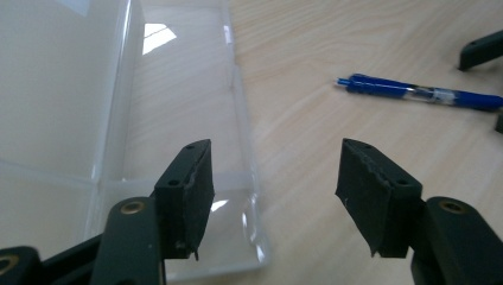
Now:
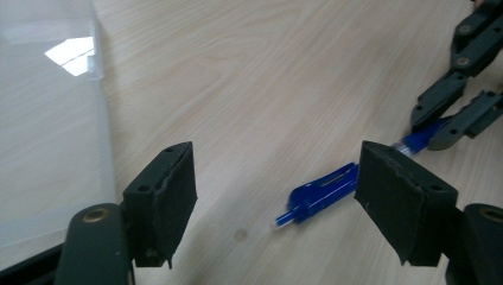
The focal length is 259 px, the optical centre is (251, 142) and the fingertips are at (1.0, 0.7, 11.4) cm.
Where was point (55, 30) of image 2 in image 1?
[190, 15]
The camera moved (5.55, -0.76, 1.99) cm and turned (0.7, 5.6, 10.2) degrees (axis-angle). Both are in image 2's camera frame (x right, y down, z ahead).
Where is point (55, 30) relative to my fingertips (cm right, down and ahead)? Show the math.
Match in image 1: (190, 15)
Lens distortion: small
With the camera's turn undone = (190, 15) rotated by (-0.7, -5.6, -10.2) degrees = (141, 30)
Disparity in x = 141 − 55 = 86 px
Pixels from centre = 141 − 251 = -110 px
Depth = (focal length × move right − pixels from centre × move ahead) / disparity = (259 × 5.55 − (-110) × 1.99) / 86 = (1437.45 − (-218.9)) / 86 = 1656.35 / 86 = 19.3 cm
Right of the camera ≈ -14.9 cm
Down from the camera ≈ -8.5 cm
Offset = (right, down, depth) − fingertips = (-14.9, -8.5, 19.3) − (1.0, 0.7, 11.4) = (-15.9, -9.2, 7.9) cm
Between the fingers? no
